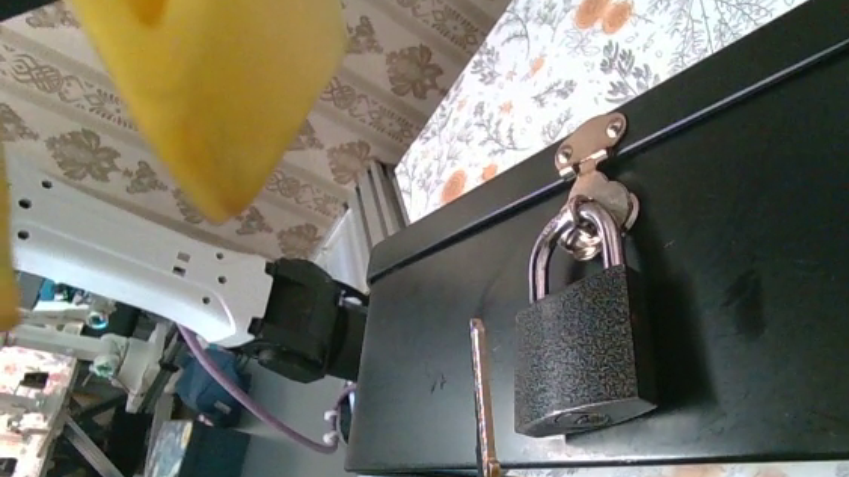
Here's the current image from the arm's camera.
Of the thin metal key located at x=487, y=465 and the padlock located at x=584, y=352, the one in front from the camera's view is the thin metal key.
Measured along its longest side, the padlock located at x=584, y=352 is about 5.1 cm.
